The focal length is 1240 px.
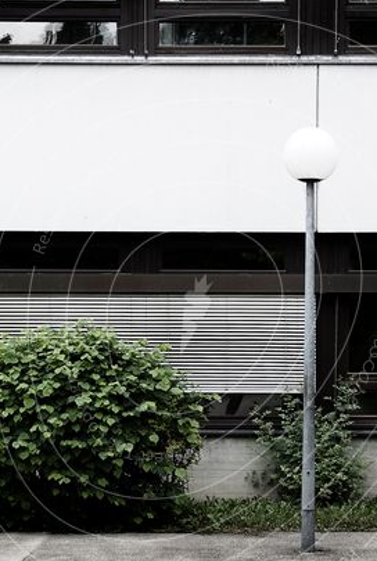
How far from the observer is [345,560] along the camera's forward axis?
9679 mm

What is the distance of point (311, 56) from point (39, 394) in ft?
15.5

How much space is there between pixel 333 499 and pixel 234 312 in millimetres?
2190

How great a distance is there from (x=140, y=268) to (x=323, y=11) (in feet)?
10.8

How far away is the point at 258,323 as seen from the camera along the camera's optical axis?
13008 mm

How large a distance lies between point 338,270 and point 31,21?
4174 mm

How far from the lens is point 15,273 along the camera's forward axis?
1309cm

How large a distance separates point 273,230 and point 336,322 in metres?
1.18

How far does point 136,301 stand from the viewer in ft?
42.7

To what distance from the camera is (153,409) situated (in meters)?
11.0

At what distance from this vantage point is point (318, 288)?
42.8 ft

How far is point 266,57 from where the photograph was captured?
13.0m

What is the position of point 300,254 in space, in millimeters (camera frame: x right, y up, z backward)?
(1179, 276, -13150)

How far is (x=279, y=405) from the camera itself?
43.3ft

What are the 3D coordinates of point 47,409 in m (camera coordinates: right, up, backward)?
(-1.23, -1.13, -10.83)

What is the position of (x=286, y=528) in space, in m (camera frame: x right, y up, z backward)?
(0.88, -2.24, -11.12)

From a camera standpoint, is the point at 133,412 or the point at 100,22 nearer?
the point at 133,412

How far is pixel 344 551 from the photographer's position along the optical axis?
1002 centimetres

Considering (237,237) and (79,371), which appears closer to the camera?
(79,371)

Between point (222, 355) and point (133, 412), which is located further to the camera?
point (222, 355)

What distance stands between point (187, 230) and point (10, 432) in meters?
3.21
